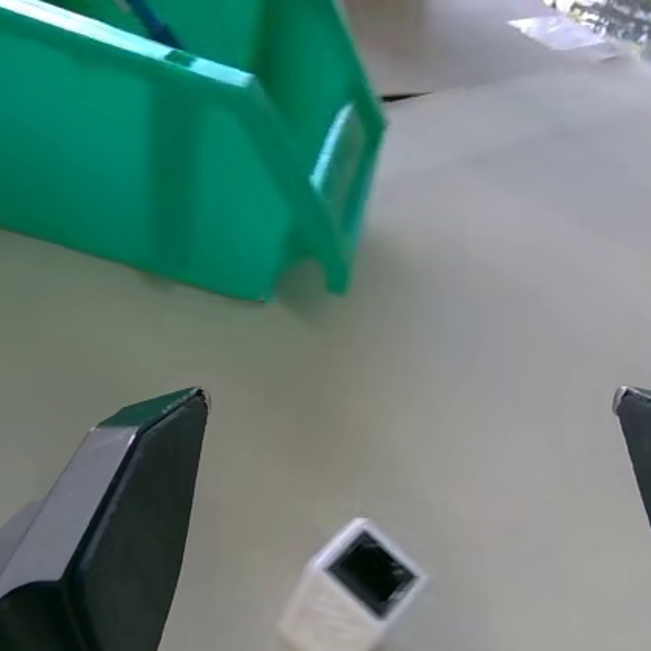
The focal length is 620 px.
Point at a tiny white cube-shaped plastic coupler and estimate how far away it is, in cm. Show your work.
Position in the image: (352, 598)
Endpoints: (306, 567), (387, 631)
Apparent span = √((387 - 306)² + (631 - 567)²) = 103 px
True span ≈ 2.0 cm
Distance = focal length × true span / apparent span = 620 × 2.0 / 103 = 12.0 cm
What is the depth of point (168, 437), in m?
0.083
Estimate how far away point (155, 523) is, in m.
0.078
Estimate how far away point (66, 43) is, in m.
0.149
